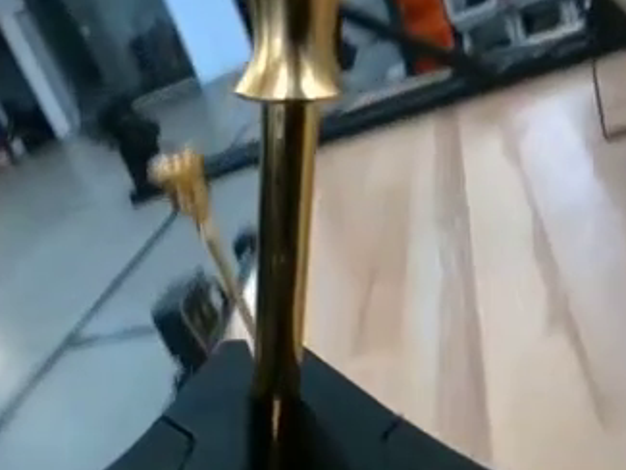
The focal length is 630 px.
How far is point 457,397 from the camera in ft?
1.113

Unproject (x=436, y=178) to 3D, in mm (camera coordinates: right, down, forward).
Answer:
(110, -52, 611)

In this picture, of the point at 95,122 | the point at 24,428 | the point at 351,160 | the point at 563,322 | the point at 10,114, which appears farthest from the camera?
the point at 10,114

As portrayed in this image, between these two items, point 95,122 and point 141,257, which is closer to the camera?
point 95,122

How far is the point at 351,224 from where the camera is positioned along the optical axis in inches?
22.95

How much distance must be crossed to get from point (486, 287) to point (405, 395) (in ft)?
0.345

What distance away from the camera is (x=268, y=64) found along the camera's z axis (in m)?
0.072

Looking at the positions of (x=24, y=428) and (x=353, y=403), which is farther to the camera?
(x=24, y=428)

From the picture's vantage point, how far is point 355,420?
7.4cm

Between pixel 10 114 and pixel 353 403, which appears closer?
pixel 353 403

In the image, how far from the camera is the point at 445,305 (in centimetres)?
41.8

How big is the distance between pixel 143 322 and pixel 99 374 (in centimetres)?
34.0

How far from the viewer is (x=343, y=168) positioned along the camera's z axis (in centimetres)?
72.9

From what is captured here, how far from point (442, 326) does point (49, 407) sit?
2.132m

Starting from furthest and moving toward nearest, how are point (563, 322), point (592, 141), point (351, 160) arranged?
point (351, 160) → point (592, 141) → point (563, 322)

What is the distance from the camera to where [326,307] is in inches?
18.42

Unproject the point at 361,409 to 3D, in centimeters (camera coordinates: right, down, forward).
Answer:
(0.6, 2.1, 7.7)

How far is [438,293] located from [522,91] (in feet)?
1.278

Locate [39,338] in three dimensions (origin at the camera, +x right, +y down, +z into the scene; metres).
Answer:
(-1.294, 0.489, 2.767)

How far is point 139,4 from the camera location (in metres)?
5.006

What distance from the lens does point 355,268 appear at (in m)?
0.504

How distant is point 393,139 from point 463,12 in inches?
73.54

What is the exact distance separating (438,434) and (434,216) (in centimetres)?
24.8
